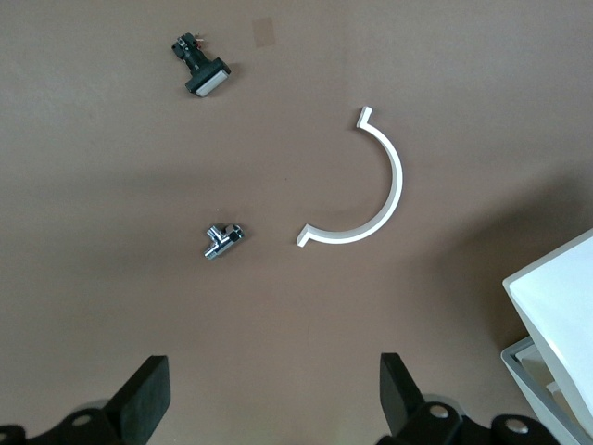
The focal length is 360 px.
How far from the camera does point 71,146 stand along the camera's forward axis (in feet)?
1.479

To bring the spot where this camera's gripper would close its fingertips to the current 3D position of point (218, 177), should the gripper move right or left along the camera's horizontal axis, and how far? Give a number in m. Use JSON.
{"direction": "left", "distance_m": 0.095}

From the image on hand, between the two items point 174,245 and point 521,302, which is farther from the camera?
point 174,245

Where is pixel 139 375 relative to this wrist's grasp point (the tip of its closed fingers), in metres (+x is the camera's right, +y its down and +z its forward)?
(-0.048, -0.007, -0.033)

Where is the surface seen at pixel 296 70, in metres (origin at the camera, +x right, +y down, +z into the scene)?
(-0.003, -0.187, 0.430)

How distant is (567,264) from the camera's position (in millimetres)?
345

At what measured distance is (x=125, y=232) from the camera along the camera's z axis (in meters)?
0.486

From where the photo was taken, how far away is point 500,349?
1.819 feet

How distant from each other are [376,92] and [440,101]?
0.267ft

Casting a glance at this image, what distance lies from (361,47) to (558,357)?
39.1 centimetres

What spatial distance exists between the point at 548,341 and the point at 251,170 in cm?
37.8

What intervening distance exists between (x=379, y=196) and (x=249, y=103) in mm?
204

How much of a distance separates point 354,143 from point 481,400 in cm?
47.2

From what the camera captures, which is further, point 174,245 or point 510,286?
point 174,245

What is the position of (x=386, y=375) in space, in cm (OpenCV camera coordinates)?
(3.4, 5.7, 13.7)

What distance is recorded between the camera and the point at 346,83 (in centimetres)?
43.6

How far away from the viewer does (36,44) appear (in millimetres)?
416

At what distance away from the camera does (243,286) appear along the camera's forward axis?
514mm

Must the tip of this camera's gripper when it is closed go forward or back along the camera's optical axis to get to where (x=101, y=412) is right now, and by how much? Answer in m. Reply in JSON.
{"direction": "back", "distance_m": 0.057}

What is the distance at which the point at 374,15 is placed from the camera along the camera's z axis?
41.4 centimetres

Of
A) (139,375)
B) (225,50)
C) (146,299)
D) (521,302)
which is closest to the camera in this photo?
(139,375)

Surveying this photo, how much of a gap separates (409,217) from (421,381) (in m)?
0.276

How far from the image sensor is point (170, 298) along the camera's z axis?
517 mm

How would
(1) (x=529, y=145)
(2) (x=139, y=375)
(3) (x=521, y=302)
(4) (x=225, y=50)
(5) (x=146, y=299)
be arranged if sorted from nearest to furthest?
(2) (x=139, y=375) → (3) (x=521, y=302) → (4) (x=225, y=50) → (1) (x=529, y=145) → (5) (x=146, y=299)

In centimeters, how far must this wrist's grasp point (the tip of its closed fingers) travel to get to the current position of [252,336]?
39.3

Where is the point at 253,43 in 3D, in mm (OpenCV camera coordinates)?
(-54, -216, 420)

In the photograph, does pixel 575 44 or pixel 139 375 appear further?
pixel 575 44
